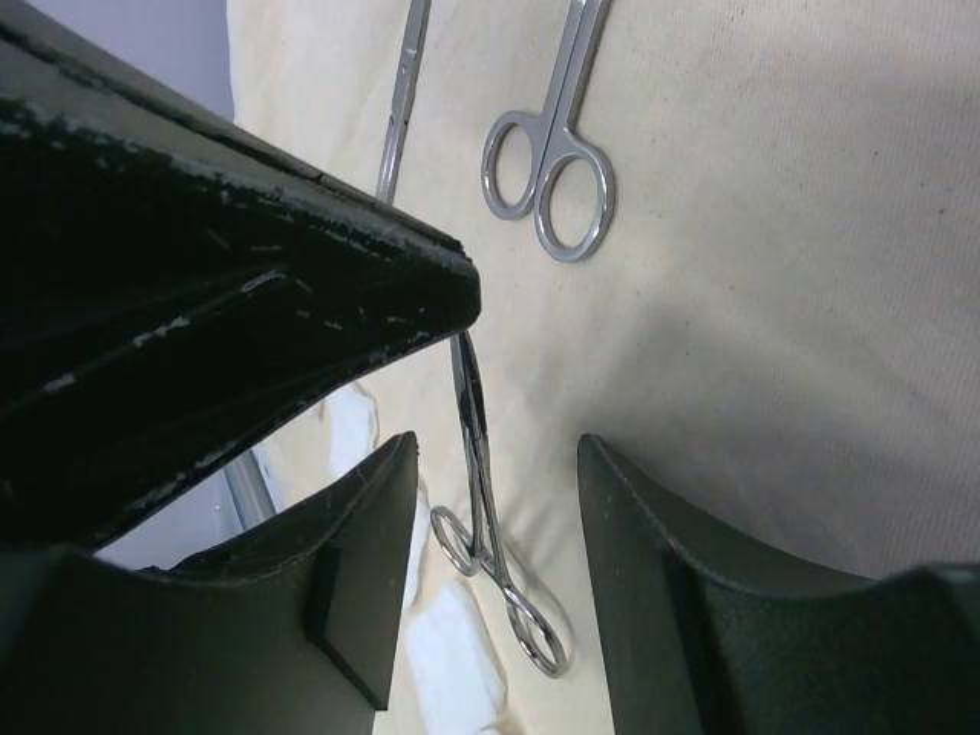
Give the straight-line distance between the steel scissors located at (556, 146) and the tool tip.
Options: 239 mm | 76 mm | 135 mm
76 mm
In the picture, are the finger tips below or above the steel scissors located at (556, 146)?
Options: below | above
below
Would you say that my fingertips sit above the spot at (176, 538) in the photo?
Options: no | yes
yes
